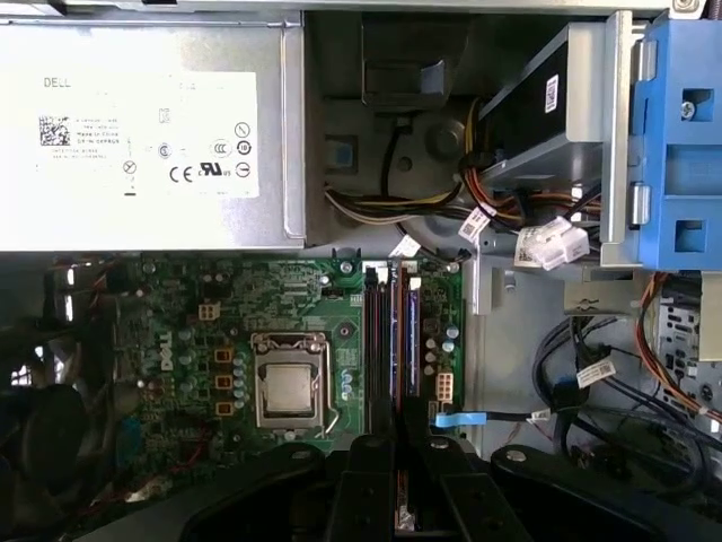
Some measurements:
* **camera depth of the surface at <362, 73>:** 15.7 centimetres
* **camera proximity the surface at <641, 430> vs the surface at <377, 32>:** the surface at <377, 32>
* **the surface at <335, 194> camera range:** 28.4 centimetres
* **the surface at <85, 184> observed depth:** 15.4 centimetres
